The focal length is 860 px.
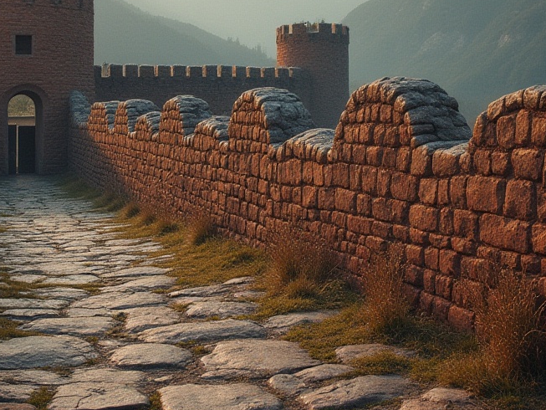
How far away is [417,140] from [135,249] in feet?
15.9

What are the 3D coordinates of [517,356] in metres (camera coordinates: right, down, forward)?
(1.25, 0.78, 4.50)

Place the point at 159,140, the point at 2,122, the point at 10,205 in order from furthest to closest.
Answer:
the point at 2,122 → the point at 10,205 → the point at 159,140

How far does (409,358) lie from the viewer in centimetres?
510

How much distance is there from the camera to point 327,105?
116 ft

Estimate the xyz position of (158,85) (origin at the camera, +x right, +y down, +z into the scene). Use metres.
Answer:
(-4.05, -4.21, 30.16)

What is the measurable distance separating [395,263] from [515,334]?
1450 millimetres

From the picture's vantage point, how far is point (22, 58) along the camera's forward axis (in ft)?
73.4

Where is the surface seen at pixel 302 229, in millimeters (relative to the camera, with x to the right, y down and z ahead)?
(260, 218, 7730)

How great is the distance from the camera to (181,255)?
923 cm

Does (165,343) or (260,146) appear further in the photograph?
(260,146)

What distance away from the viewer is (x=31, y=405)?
4337mm

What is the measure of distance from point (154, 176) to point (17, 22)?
1167 centimetres

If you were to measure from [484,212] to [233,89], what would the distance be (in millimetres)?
27174

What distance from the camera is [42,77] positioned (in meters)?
22.6

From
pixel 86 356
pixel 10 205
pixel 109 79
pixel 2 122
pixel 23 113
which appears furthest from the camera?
pixel 23 113

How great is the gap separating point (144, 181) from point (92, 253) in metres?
3.47

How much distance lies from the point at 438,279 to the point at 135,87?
25090mm

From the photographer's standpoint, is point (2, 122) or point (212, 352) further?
point (2, 122)

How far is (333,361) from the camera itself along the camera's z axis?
5138 millimetres

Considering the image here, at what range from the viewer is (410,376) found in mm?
4798

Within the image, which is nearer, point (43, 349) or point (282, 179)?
point (43, 349)

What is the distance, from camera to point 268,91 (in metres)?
9.02
